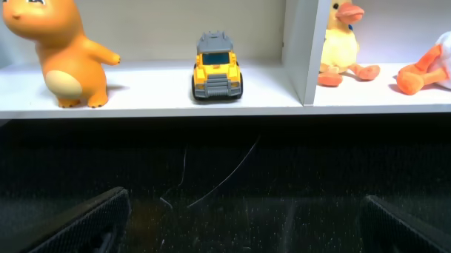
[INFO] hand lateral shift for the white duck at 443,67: right 25.1 cm
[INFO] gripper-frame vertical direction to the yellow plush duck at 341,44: up
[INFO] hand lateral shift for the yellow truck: left 3.0 cm
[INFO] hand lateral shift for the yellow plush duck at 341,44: right 13.5 cm
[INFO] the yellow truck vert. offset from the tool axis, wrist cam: up 0.3 cm
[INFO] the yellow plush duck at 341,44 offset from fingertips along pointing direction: 29.3 cm
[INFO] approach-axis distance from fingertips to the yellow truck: 20.8 cm
